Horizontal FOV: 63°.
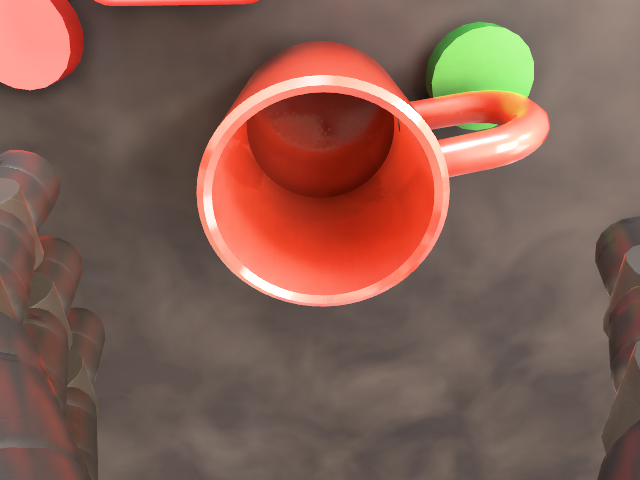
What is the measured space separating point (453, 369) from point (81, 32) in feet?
0.73

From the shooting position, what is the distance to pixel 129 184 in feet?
0.71

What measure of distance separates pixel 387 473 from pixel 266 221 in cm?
19.8

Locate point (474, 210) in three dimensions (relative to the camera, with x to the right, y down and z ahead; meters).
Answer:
(0.066, -0.013, 0.223)

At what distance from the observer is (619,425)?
9.0 cm

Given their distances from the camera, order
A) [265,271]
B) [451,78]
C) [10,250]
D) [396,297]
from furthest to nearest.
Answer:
[396,297]
[451,78]
[265,271]
[10,250]

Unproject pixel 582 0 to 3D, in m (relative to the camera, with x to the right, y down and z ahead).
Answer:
(0.092, -0.084, 0.183)

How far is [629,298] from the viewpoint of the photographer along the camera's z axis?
10.7 cm

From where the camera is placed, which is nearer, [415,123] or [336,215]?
[415,123]

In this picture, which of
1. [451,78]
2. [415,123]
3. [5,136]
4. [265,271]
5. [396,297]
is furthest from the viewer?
[396,297]

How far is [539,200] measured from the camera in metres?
0.22

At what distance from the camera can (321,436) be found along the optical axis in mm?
289

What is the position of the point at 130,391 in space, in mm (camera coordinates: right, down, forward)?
(-99, 79, 272)

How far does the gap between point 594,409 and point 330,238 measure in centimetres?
19.7

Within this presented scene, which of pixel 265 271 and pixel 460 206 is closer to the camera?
pixel 265 271

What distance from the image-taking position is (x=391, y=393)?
27.4 cm

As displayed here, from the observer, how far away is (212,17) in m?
0.18

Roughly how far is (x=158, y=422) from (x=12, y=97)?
0.18m

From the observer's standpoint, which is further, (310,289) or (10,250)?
(310,289)

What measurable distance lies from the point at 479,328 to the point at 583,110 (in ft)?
0.36

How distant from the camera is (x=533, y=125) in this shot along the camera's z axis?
0.475ft

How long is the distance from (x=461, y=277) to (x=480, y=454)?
12.3 centimetres

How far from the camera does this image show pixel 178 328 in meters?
0.25
